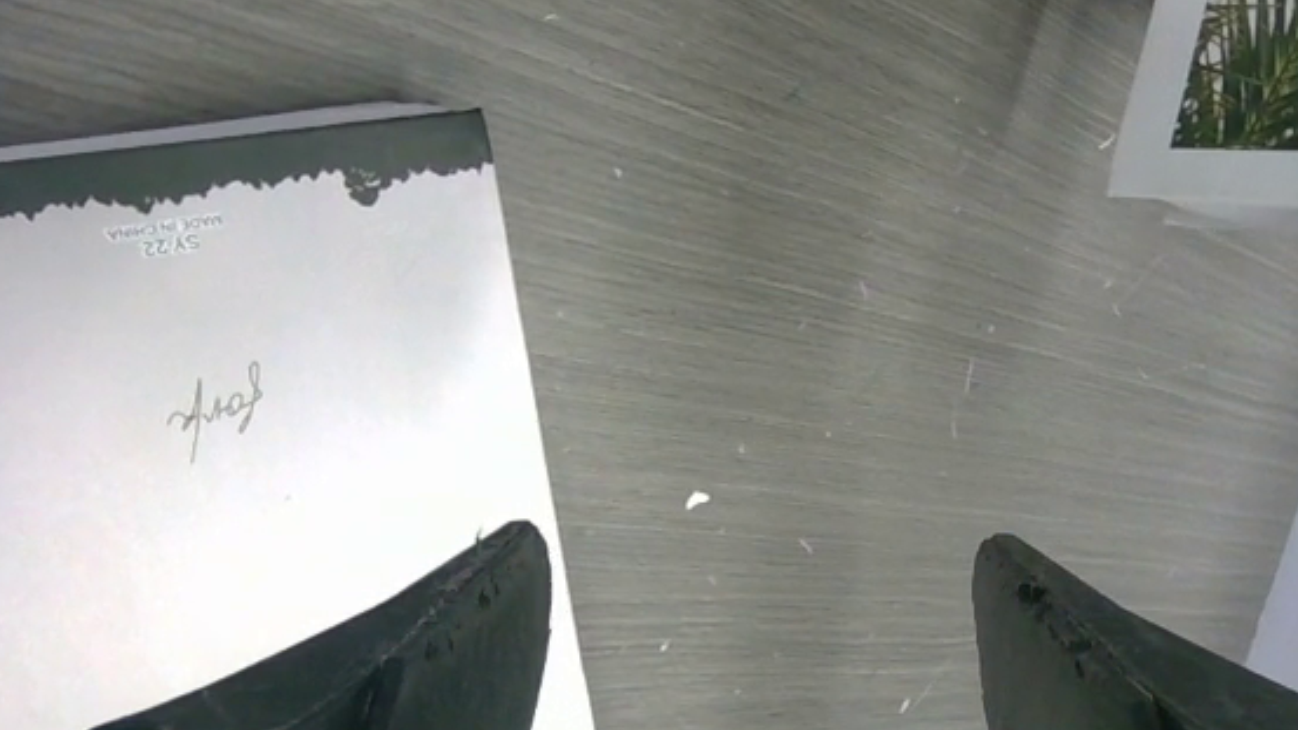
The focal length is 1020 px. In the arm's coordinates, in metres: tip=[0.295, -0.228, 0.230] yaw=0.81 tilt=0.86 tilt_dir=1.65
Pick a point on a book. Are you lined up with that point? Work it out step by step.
Book: at (163, 411)
Going straight down, the gripper lands at: (381, 363)
Error right in the picture ≈ -0.055 m
Error up in the picture ≈ -0.006 m
Picture right, in the arm's axes = (cos(yaw), sin(yaw)) = (cos(0.81), sin(0.81)) = (0.689, 0.724)
Picture up, in the arm's axes = (-sin(yaw), cos(yaw)) = (-0.724, 0.689)
Move = error right * picture right + error up * picture up = -0.055 * (0.689, 0.724) + (-0.006) * (-0.724, 0.689) = (-0.034, -0.044) m
Goal = tip + move = (0.295, -0.228) + (-0.034, -0.044) = (0.261, -0.272) m
Distance to move = sqrt((-0.034)^2 + (-0.044)^2) = 0.056 m
Lined up (within 0.02 m)? 0.056 >= 0.02, so no
